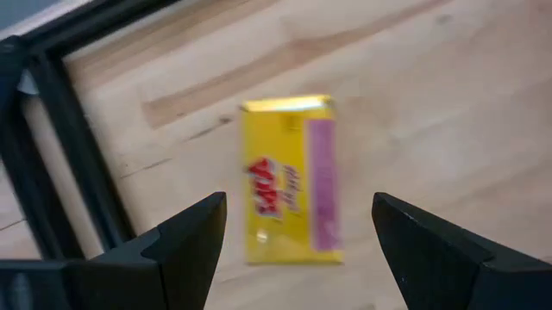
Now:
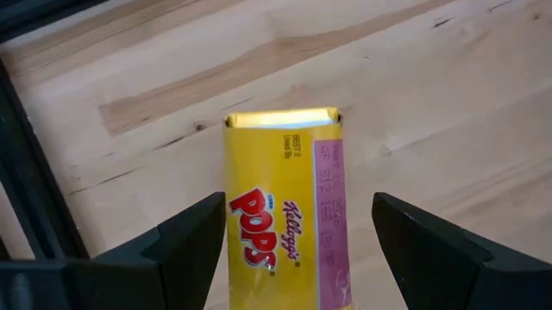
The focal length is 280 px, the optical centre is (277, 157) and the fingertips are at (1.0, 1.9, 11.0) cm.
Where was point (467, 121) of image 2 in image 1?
[467, 111]
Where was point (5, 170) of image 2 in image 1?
[67, 155]
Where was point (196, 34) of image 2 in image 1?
[222, 39]
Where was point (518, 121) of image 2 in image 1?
[519, 112]
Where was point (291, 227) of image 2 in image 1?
[292, 185]
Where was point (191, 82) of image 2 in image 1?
[218, 81]
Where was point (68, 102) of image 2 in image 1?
[117, 101]
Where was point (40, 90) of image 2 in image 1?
[96, 93]
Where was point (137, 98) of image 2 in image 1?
[174, 96]
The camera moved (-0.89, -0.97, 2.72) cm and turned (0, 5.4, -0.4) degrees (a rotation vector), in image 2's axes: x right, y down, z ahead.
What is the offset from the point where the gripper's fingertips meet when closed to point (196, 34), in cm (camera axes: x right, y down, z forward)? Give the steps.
Same point in image 1: (222, 39)
Lens distortion: small
With the camera's turn undone = (222, 39) rotated by (0, -5.4, 0.4) degrees = (195, 36)
Parallax in y = 36 - 34 = 2 px, too small to triangulate
Estimated depth: about 20.7 cm
Right of the camera = (x - centre x) * depth / focal length = (196 - 277) * 20.7 / 280 = -6.0 cm
Down from the camera = (y - centre y) * depth / focal length = (34 - 157) * 20.7 / 280 = -9.1 cm
From the fingertips = (right, down, depth) - fingertips = (-6.0, -9.1, 20.7) - (1.0, 1.9, 11.0) = (-7.0, -11.0, 9.7) cm
Between the fingers? no
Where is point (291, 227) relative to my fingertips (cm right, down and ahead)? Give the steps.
Same point in image 1: (292, 185)
Lens distortion: small
With the camera's turn undone = (292, 185) rotated by (0, -5.4, 0.4) degrees = (265, 185)
Parallax in y = 185 - 227 = -42 px
Pixels from centre = 185 - 157 = 28 px
Depth = (focal length * move down - pixels from centre * move ahead) / parallax = (280 * (-0.97) - 28 * 2.72) / (-42) = (-271.6 - 76.16) / (-42) = -347.76 / (-42) = 8.3 cm
Right of the camera = (x - centre x) * depth / focal length = (291 - 277) * 8.3 / 280 = 0.4 cm
Down from the camera = (y - centre y) * depth / focal length = (227 - 157) * 8.3 / 280 = 2.1 cm
From the fingertips = (right, down, depth) - fingertips = (0.4, 2.1, 8.3) - (1.0, 1.9, 11.0) = (-0.6, 0.2, -2.7) cm
Between the fingers? maybe
